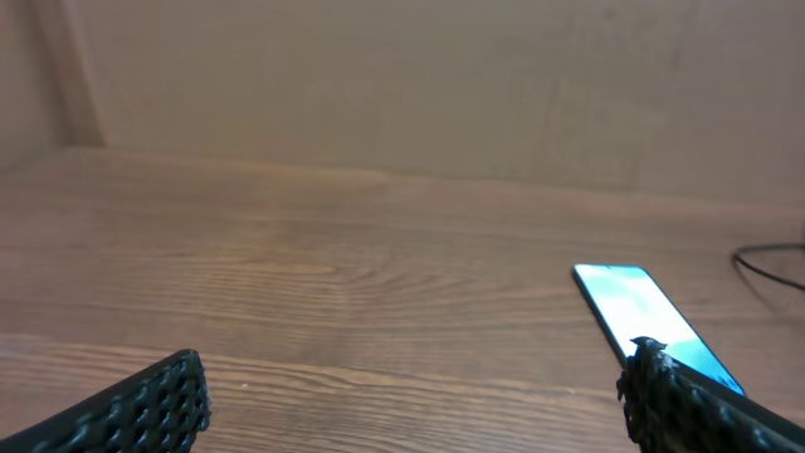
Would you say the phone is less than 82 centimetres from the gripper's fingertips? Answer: yep
